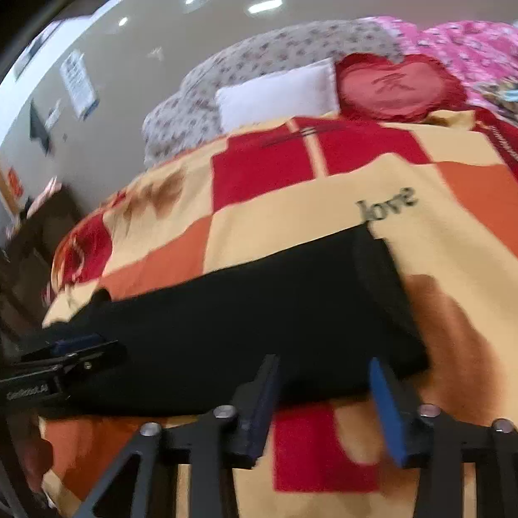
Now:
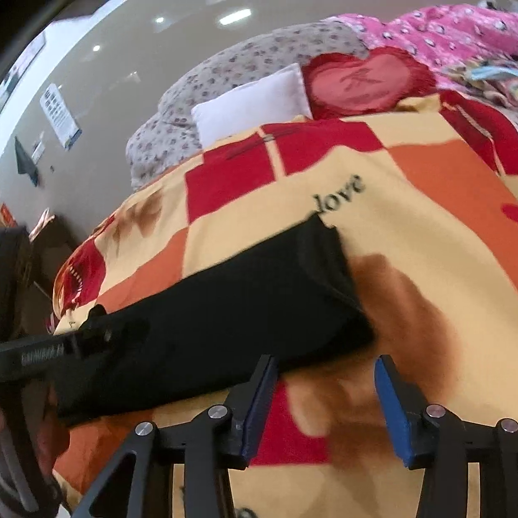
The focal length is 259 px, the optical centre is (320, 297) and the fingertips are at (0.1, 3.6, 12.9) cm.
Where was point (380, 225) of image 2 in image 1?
[430, 243]
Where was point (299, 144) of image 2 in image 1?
[343, 143]
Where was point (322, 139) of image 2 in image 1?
[368, 142]
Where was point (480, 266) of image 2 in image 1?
out of view
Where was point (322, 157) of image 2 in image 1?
[369, 161]
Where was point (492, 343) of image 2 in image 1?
out of view
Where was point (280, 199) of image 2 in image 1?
[319, 200]
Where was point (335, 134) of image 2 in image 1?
[382, 139]
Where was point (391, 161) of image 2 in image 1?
[438, 177]
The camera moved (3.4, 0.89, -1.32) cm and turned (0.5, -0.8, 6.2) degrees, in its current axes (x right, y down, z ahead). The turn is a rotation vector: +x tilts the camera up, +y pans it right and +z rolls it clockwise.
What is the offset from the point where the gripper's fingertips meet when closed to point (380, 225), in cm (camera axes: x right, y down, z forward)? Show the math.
Same point in image 1: (430, 243)
Lens distortion: too large to triangulate
Depth by eye ≈ 19.0 cm
Right of the camera ≈ 4.6 cm
Down from the camera ≈ -5.5 cm
From the fingertips = (right, down, depth) − fingertips = (4.6, -5.5, 19.0) − (0.1, 3.6, 12.9) = (4.5, -9.1, 6.1) cm
Would the fingertips close on that exact spot? no
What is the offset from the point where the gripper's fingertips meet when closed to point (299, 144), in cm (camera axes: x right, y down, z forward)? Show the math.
Same point in image 1: (343, 143)
Lens distortion: too large to triangulate
Depth by eye ≈ 26.8 cm
Right of the camera ≈ -2.5 cm
Down from the camera ≈ -18.1 cm
From the fingertips = (right, down, depth) − fingertips = (-2.5, -18.1, 26.8) − (0.1, 3.6, 12.9) = (-2.6, -21.7, 13.9) cm
Would the fingertips close on that exact spot? no
